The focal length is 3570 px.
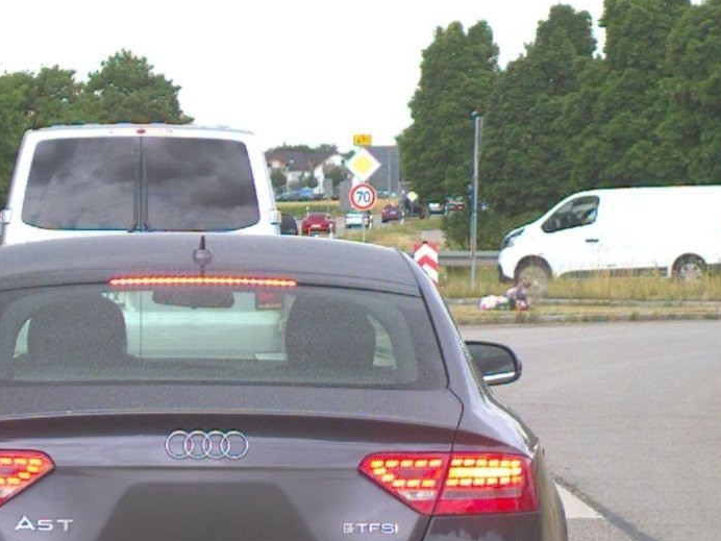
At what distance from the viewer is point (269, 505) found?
8.12m

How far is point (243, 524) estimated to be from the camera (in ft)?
26.9

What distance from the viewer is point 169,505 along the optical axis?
8.12 metres

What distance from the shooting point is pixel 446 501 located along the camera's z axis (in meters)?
8.17

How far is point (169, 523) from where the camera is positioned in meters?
8.23

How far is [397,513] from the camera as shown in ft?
26.6

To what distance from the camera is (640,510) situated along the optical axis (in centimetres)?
1748

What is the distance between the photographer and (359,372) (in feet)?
29.1
